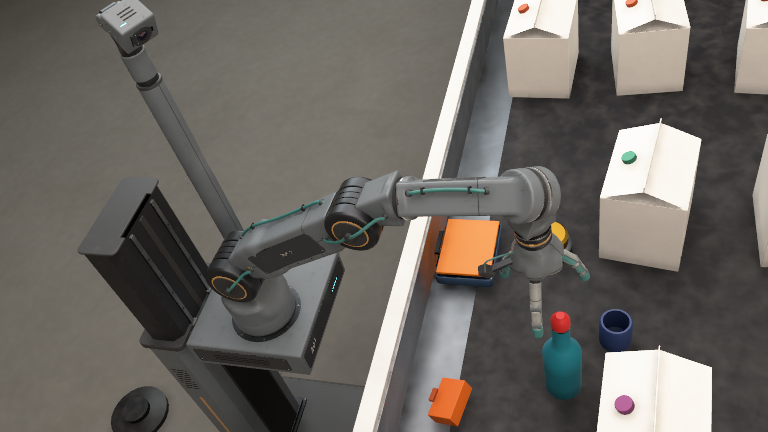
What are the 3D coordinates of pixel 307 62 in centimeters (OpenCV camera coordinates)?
(-42.9, -86.0, 403.9)

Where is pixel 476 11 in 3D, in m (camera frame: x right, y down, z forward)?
(0.291, -0.643, 2.267)

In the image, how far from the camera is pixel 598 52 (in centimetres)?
221.5

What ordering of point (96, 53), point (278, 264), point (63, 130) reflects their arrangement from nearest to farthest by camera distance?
point (278, 264) < point (63, 130) < point (96, 53)

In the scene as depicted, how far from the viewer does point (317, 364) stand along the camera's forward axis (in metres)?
2.704

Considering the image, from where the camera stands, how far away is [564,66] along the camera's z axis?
2.022 m

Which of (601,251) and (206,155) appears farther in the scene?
(206,155)

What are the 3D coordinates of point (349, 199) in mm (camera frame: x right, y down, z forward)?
(-59, -28, 1228)

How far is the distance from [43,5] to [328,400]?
13.971ft

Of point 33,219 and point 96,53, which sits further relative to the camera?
point 96,53

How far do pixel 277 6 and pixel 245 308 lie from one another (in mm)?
3341

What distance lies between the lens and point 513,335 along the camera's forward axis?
5.316 feet

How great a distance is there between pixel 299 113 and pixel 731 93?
2256 millimetres

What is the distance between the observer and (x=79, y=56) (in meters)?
4.613

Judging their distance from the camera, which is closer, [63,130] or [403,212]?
[403,212]

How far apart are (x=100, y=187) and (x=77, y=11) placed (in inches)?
78.52

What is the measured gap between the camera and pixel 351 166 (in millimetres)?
3393

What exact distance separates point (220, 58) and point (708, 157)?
310.1 cm

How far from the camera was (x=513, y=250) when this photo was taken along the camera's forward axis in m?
1.185

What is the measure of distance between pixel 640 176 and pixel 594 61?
0.765 m

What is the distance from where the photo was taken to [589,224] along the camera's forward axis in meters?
1.783

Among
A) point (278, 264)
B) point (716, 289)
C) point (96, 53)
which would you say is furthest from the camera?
point (96, 53)

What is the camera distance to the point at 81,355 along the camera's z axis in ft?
9.741
